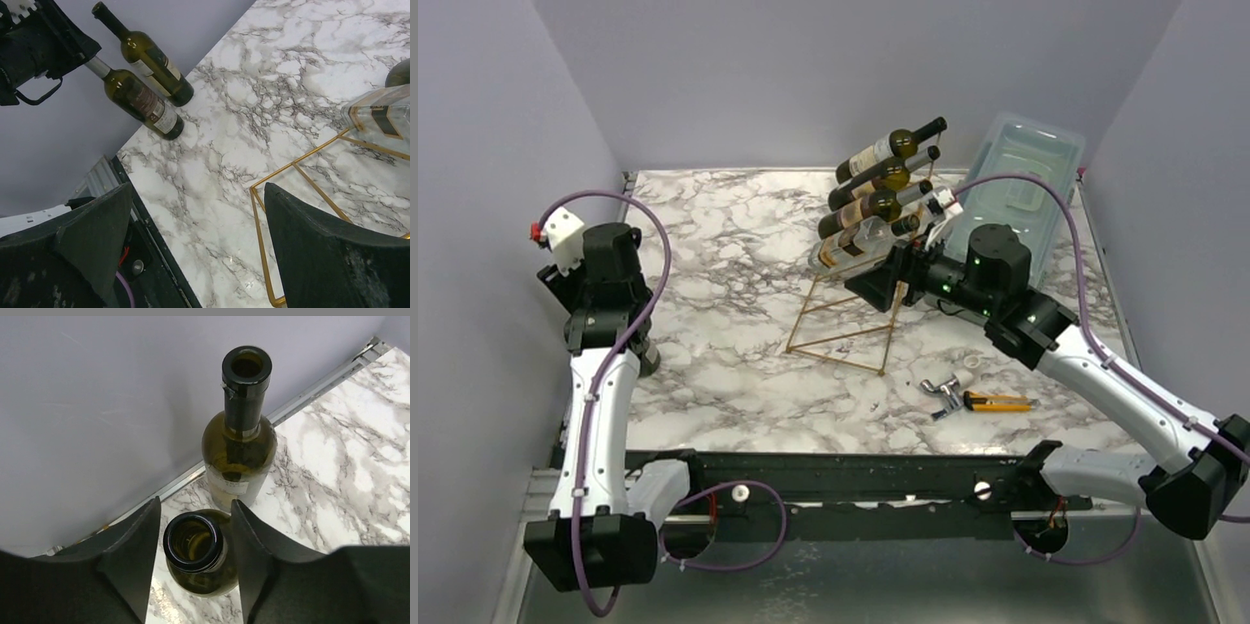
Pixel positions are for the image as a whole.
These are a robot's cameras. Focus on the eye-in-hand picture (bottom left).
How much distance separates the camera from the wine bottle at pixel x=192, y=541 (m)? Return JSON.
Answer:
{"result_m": 0.121}
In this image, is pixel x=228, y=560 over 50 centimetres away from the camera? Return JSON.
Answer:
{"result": false}
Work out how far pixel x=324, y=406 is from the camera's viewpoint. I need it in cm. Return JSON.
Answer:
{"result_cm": 46.6}
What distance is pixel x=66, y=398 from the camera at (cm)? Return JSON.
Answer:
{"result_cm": 20.3}
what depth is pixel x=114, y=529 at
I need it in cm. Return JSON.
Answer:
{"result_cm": 9.6}
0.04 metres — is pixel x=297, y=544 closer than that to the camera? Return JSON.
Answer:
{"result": false}
